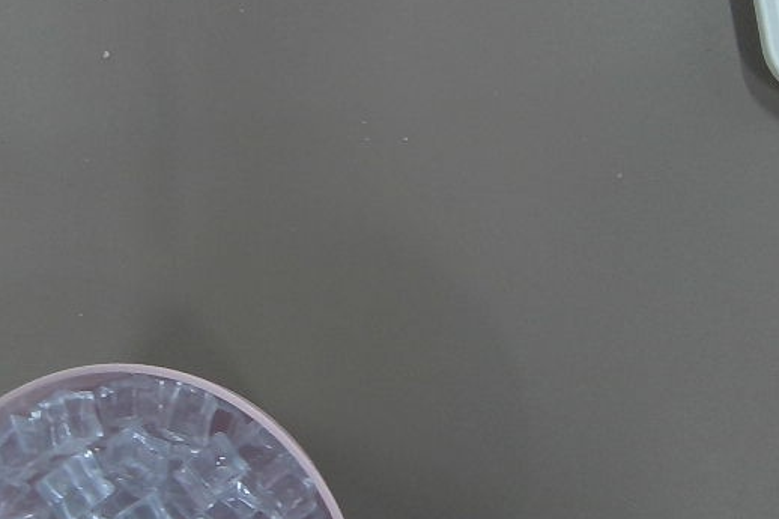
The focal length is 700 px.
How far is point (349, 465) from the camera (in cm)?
36.8
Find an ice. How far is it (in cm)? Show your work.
Pixel: (75, 486)
Opposite edges: (50, 504), (100, 468)
Size in pixels = sqrt((100 - 50)^2 + (504 - 468)^2) = 62 px
Real size: about 2.7 cm
Distance = focal length * real size / size in pixels = 700 * 2.7 / 62 = 30.5 cm
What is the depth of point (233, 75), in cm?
39.2
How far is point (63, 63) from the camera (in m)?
0.402
